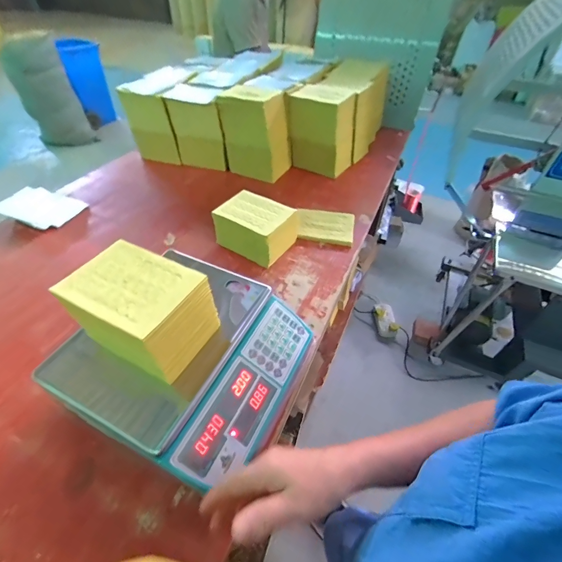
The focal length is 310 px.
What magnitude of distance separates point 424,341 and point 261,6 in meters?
1.654

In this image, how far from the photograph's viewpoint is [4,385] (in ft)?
1.717

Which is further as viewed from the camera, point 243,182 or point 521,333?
point 521,333

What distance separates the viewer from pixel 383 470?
313 millimetres

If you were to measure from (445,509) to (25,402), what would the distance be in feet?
1.953

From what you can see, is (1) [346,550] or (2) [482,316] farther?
(2) [482,316]

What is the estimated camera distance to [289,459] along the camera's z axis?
1.034ft

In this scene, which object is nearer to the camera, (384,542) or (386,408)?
(384,542)

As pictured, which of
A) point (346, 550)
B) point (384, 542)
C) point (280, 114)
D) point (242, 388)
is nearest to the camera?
point (384, 542)

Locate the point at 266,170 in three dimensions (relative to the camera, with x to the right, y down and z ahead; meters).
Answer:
(-0.045, -0.343, 0.964)

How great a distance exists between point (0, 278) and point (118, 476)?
1.703 ft

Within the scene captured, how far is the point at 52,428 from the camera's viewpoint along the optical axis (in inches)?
18.47

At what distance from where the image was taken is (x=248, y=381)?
0.471m

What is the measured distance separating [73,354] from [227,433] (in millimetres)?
247

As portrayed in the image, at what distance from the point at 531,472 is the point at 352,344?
1.374m

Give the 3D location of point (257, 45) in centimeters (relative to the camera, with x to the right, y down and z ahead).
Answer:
(-11.0, -111.2, 147.2)

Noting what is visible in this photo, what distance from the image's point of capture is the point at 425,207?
2.425 m

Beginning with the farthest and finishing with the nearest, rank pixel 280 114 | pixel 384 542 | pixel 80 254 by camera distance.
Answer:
pixel 280 114 → pixel 80 254 → pixel 384 542

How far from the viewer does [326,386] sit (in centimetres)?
144.1

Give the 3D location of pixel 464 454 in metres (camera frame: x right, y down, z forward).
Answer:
(0.144, 0.137, 0.246)

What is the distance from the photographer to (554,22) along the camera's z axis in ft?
2.743

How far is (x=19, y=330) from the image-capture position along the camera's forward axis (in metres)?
0.595

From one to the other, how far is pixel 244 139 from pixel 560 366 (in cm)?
134.6
